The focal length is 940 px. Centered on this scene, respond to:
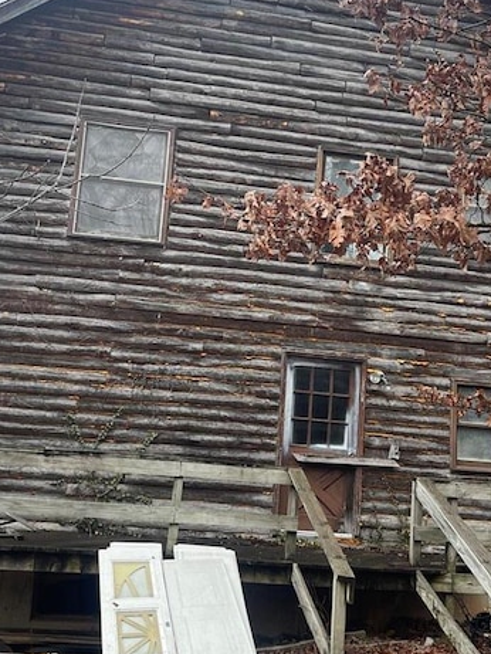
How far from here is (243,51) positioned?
13.0 metres

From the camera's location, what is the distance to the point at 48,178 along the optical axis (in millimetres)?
12368

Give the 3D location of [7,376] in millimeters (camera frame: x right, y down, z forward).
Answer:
(-2938, 606, 11841)

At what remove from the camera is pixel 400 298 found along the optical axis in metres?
13.0

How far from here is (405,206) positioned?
5.83m

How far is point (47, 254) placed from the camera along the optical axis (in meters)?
12.2

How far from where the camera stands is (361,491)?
12501 millimetres

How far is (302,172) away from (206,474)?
5086mm

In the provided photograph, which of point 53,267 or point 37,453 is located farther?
point 53,267

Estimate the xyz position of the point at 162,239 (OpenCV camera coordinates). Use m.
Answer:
(-1.09, -1.16, 12.41)

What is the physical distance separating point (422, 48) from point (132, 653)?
969 centimetres

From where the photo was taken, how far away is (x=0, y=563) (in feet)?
32.0

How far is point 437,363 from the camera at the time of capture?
509 inches

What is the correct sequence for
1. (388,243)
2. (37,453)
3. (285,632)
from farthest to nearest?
(285,632)
(37,453)
(388,243)

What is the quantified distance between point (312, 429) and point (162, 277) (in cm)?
282

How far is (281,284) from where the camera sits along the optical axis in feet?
41.5

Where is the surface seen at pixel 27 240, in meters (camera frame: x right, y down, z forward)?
(-2.79, -1.12, 12.15)

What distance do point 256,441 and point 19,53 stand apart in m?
6.01

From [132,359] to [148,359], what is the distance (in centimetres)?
20

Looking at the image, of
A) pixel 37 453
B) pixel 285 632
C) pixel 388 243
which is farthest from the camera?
pixel 285 632

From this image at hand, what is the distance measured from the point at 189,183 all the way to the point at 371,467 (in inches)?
176

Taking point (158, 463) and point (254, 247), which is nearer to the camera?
point (254, 247)
